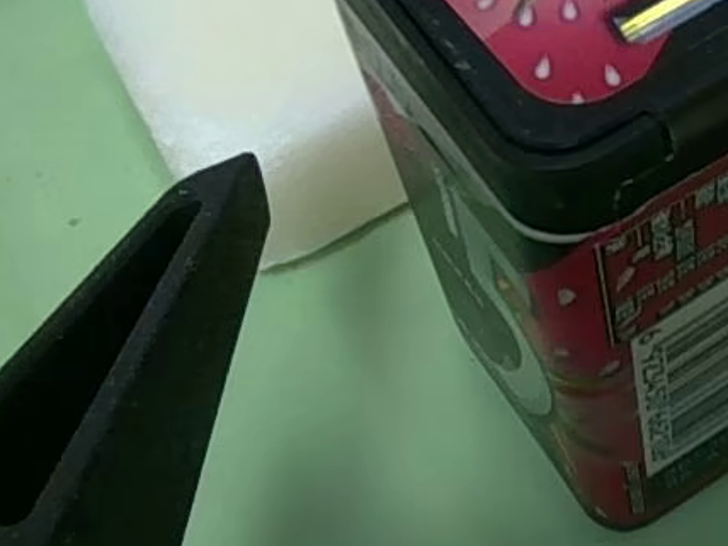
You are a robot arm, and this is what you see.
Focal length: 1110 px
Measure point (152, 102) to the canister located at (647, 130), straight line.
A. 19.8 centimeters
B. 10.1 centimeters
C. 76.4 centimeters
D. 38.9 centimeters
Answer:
B
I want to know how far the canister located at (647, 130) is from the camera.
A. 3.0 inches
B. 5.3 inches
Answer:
A
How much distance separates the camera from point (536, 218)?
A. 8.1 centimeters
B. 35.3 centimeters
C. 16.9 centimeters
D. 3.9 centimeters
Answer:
A
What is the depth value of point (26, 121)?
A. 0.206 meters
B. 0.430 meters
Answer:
A
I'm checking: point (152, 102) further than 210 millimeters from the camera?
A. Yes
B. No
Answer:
B
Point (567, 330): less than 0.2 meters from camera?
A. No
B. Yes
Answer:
B
